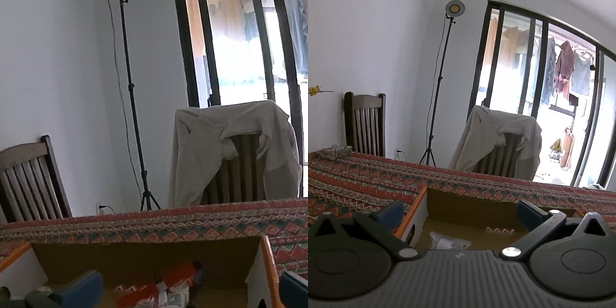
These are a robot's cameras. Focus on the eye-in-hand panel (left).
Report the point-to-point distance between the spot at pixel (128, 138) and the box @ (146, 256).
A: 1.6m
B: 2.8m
A
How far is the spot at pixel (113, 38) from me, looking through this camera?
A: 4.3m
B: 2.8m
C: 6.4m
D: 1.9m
D
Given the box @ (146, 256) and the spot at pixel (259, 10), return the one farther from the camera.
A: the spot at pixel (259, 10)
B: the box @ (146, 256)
A
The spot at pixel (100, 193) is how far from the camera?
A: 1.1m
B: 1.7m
B
